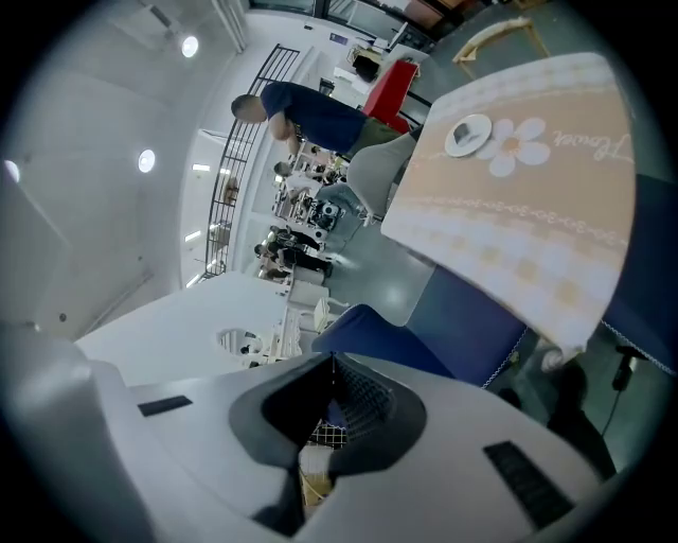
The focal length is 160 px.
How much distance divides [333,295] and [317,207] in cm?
285.3

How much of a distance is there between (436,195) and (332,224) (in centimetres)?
391.9

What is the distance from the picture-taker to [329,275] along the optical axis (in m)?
3.280

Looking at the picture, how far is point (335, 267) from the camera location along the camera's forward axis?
3.085 metres

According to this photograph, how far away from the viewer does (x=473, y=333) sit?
36.5cm

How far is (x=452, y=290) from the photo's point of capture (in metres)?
0.472

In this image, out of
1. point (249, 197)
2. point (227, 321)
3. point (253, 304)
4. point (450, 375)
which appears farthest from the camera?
point (249, 197)

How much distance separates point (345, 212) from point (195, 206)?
521.2 centimetres

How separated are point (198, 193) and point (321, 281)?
5330mm

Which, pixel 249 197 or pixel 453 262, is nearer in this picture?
pixel 453 262

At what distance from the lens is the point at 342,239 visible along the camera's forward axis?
10.314 feet

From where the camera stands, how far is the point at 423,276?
1112 millimetres

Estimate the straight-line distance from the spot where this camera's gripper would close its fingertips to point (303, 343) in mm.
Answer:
2442

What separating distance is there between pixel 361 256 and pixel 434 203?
1.829 meters

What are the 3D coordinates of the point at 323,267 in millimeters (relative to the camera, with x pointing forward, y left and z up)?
(3430, 218, 156)

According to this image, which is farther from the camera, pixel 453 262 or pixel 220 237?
pixel 220 237

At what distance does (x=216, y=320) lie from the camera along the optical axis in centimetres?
194.2

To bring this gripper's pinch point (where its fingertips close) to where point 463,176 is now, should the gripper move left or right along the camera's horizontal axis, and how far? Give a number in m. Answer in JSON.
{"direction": "right", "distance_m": 0.312}

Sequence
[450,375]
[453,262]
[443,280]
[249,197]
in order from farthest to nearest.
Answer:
[249,197] → [443,280] → [450,375] → [453,262]

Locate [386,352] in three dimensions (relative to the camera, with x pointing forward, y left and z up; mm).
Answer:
(444, -159, -235)

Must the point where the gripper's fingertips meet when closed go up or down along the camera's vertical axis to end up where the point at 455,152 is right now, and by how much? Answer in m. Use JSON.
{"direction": "up", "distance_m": 0.373}

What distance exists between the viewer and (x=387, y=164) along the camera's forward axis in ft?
2.538

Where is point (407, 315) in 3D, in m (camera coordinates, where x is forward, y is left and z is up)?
(1.153, -0.569, -0.313)

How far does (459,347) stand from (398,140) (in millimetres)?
963

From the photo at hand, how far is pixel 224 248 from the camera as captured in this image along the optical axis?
4.695 meters

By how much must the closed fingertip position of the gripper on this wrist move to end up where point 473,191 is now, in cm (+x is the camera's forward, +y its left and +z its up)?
(14.8, -30.5, 23.2)
